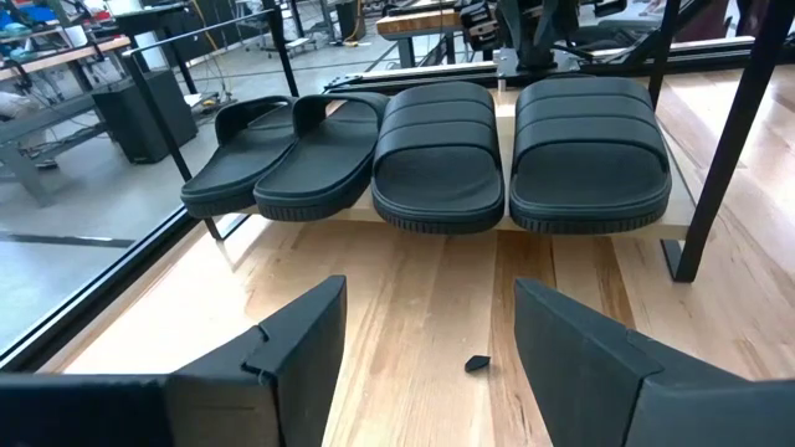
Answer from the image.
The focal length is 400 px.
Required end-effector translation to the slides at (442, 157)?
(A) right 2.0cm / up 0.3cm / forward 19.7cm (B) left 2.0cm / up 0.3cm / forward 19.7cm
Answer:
(A) right 2.0cm / up 0.3cm / forward 19.7cm
